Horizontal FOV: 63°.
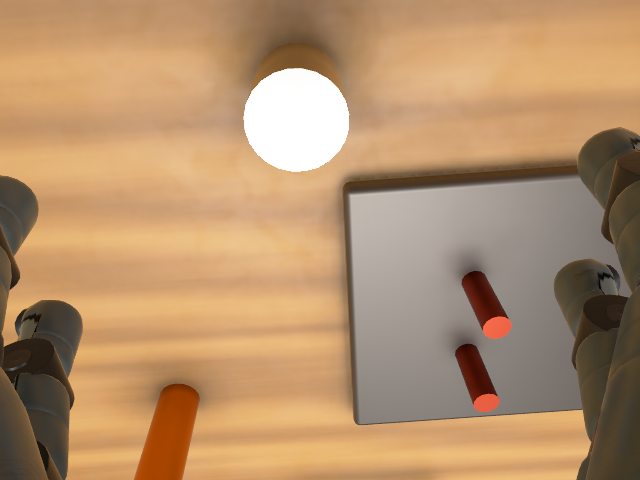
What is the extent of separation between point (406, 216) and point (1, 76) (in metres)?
0.230

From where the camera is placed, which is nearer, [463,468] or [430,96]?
[430,96]

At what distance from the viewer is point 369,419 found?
0.389 m

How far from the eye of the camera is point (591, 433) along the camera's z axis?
103mm

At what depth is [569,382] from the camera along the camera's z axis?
0.376 m

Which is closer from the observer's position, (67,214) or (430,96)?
(430,96)

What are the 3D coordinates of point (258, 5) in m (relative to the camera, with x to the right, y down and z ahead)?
(-0.030, -0.116, 0.257)

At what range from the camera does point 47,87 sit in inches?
10.77

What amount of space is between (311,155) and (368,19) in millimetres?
83

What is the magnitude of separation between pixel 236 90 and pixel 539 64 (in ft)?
0.531

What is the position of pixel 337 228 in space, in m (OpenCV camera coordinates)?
(0.011, -0.007, 0.322)

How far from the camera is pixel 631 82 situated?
0.282m

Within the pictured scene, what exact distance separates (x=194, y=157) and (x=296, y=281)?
104 millimetres

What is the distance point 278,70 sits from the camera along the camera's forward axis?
0.216m

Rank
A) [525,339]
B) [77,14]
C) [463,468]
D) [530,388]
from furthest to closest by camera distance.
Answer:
1. [463,468]
2. [530,388]
3. [525,339]
4. [77,14]

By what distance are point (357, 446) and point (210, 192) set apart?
25.1cm

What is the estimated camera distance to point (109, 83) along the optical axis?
27.3 centimetres

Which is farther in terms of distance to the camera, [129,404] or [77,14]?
[129,404]

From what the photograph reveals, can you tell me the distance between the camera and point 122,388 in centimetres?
38.6

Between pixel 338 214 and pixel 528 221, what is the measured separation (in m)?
0.113

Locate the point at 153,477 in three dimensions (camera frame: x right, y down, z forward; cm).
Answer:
(-10.2, 14.6, 31.9)

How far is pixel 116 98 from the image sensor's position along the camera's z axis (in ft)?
0.911

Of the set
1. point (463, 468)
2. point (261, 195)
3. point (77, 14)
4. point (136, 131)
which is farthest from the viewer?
point (463, 468)
